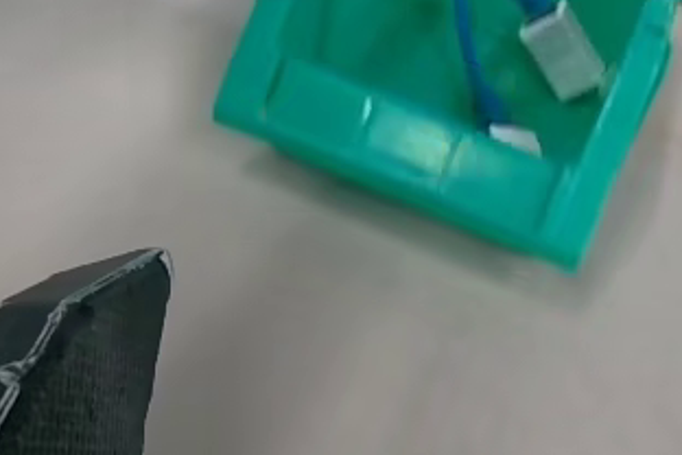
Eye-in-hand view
Question: 50 millimeters: is the small white coupler wider than that?
1: No
2: Yes
Answer: 1

Question: How long is the small white coupler from one end to the other?
1: 34 millimeters
2: 22 millimeters
Answer: 1

Question: If I'm looking through this camera, how far away is the small white coupler?
1: 2200 millimeters
2: 323 millimeters
3: 1161 millimeters
4: 612 millimeters
Answer: 2

